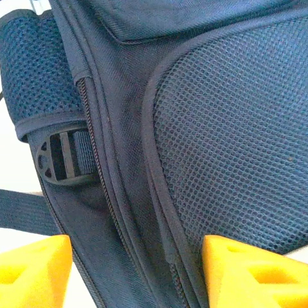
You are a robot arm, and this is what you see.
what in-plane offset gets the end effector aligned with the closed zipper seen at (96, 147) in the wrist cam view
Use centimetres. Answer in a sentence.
Before approaching the closed zipper seen at (96, 147), the arm must first move 1.7 cm to the left and 2.5 cm up.

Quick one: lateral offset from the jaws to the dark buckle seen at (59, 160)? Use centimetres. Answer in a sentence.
The horizontal offset in the image from the tool tip to the dark buckle seen at (59, 160) is 3.6 cm to the left.

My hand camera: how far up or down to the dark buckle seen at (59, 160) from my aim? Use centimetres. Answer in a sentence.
On the wrist cam picture, the dark buckle seen at (59, 160) is away from where the fingers aim, vertically, by 1.6 cm up.

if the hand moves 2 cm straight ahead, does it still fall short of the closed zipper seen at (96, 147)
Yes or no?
yes

